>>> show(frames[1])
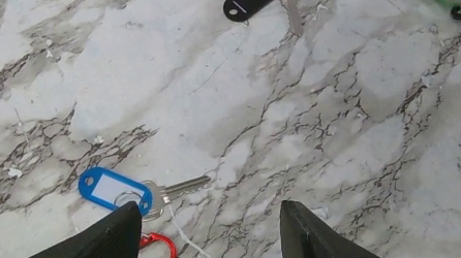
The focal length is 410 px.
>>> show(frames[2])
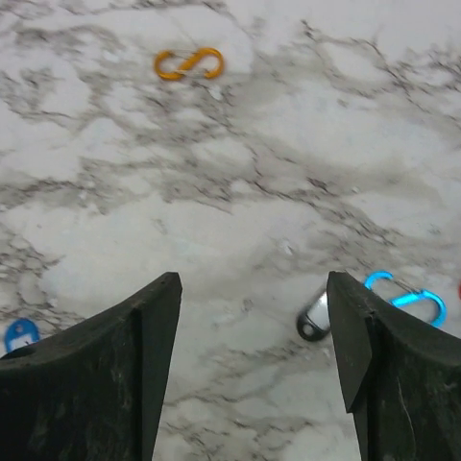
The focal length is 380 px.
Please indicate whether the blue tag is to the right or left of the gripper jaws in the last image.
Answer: left
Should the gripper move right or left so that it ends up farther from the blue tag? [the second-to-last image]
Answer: right
